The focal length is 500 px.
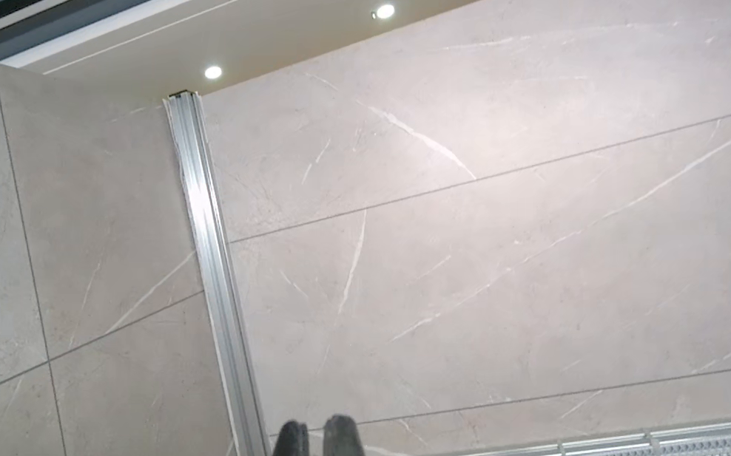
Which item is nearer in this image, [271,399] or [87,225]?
[87,225]

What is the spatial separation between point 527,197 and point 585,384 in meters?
0.21

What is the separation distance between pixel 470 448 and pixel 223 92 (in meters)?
0.54

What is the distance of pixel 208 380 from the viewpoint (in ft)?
2.11

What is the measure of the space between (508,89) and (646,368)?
1.100ft

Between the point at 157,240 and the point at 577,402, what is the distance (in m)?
0.53

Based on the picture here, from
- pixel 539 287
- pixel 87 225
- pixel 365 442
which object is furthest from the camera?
pixel 365 442

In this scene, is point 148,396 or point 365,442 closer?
point 148,396

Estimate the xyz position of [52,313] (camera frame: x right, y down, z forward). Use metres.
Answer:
(-0.274, 0.068, 0.419)

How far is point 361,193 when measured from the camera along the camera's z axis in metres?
0.65

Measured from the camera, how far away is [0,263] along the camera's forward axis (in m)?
0.38

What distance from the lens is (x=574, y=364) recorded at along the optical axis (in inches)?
24.69

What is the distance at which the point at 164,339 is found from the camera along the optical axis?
0.57m

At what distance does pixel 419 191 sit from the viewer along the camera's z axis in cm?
63.7

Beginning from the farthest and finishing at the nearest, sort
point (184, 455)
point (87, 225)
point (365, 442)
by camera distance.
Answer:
point (365, 442), point (184, 455), point (87, 225)

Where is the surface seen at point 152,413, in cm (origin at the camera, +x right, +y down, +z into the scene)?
(-22.6, 17.9, 52.5)

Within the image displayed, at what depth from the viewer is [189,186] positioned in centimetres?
66.4

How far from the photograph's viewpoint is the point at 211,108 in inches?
26.64

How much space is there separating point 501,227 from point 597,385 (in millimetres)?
198

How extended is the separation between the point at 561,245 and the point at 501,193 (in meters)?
0.09

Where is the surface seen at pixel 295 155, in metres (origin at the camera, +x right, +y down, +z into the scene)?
(-0.097, -0.095, 0.661)

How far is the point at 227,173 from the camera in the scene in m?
0.68

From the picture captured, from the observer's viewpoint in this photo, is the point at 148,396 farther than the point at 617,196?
No
